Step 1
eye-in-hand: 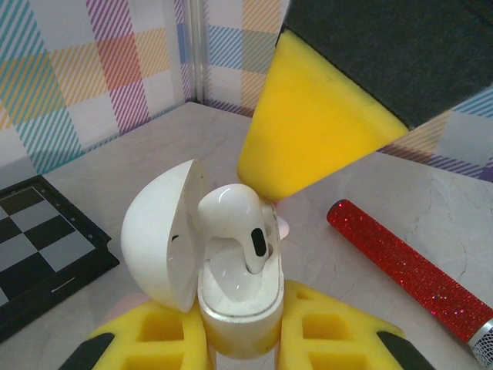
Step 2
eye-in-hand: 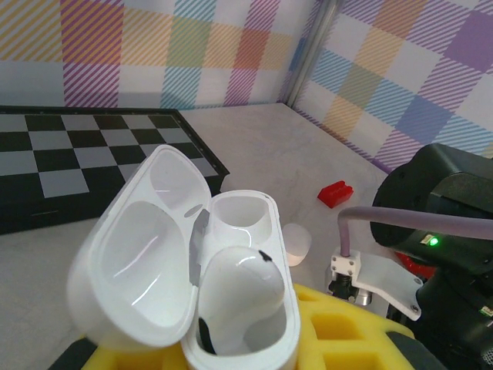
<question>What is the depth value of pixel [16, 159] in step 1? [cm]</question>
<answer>46.6 centimetres.</answer>
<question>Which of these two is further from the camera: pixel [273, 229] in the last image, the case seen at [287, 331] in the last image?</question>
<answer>Pixel [273, 229] in the last image.</answer>
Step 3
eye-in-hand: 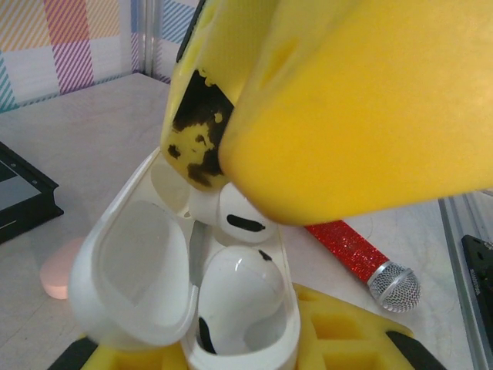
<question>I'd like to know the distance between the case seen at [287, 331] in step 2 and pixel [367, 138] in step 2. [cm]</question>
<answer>80.9 centimetres.</answer>
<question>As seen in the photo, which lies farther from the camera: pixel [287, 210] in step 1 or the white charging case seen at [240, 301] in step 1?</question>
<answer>Pixel [287, 210] in step 1.</answer>
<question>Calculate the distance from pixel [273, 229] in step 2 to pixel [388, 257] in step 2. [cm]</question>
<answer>43.7 centimetres.</answer>
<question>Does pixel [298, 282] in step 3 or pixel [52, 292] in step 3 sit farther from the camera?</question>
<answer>Pixel [298, 282] in step 3.</answer>
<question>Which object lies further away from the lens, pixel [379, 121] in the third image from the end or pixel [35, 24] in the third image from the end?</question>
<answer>Pixel [35, 24] in the third image from the end.</answer>
